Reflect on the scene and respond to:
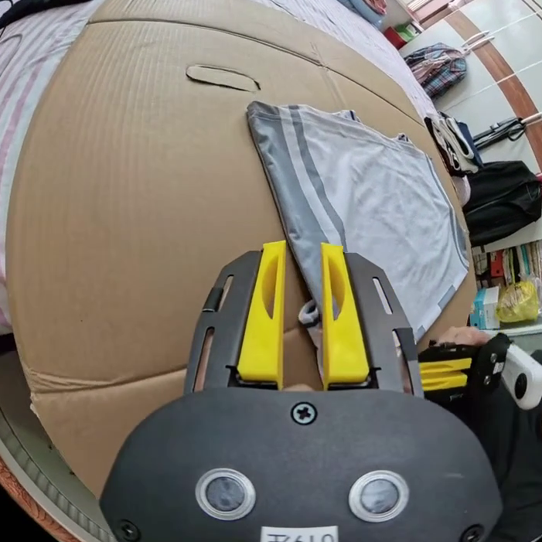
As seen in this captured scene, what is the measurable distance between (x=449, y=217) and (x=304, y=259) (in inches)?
22.53

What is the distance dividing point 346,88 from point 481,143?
6.490ft

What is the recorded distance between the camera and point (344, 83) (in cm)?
37.6

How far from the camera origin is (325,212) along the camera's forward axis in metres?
0.254

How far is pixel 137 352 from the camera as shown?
0.156 metres

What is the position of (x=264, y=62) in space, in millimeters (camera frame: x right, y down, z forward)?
(-24, -356, 266)

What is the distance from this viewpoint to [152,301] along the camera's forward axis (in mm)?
168

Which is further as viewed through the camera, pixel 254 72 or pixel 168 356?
pixel 254 72

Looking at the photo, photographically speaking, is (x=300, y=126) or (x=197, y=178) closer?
(x=197, y=178)

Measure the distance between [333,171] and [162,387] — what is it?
0.322m

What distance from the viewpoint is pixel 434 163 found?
57.2cm

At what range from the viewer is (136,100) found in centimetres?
17.0

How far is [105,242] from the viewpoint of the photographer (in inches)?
6.07

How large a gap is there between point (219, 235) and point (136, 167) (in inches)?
4.20

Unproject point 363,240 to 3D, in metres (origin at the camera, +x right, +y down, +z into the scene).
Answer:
(0.132, -0.041, 0.289)

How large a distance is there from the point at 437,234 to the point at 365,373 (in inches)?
21.46

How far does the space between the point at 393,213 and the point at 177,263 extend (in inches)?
13.96

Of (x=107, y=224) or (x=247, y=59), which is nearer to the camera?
(x=107, y=224)

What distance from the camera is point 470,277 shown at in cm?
57.2

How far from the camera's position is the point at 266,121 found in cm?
23.4

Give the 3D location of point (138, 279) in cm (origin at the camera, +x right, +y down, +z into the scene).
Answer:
(-11.1, 1.0, 16.4)

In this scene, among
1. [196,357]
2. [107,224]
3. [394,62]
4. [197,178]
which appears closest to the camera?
[196,357]

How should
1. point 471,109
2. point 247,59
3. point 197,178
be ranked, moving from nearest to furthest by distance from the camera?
point 197,178
point 247,59
point 471,109
